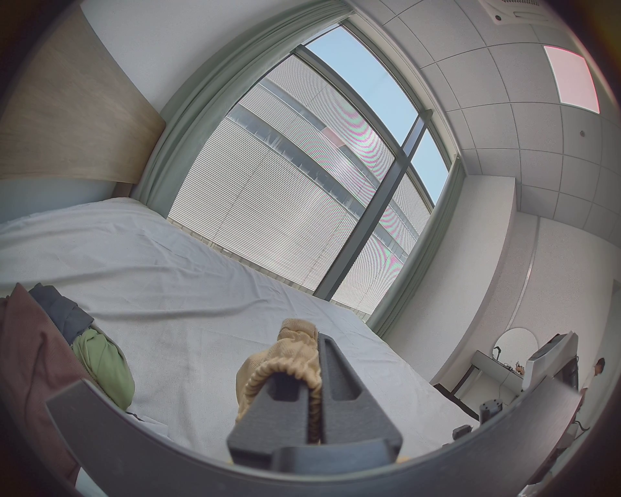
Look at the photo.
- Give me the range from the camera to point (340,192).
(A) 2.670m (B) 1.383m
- (B) 1.383m
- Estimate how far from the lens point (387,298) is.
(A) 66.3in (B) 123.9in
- (A) 66.3in
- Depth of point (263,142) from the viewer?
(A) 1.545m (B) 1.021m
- (B) 1.021m
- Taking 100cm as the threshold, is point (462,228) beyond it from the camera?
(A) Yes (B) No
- (A) Yes
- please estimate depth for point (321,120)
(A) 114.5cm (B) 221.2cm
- (A) 114.5cm
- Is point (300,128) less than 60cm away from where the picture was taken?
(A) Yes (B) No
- (B) No
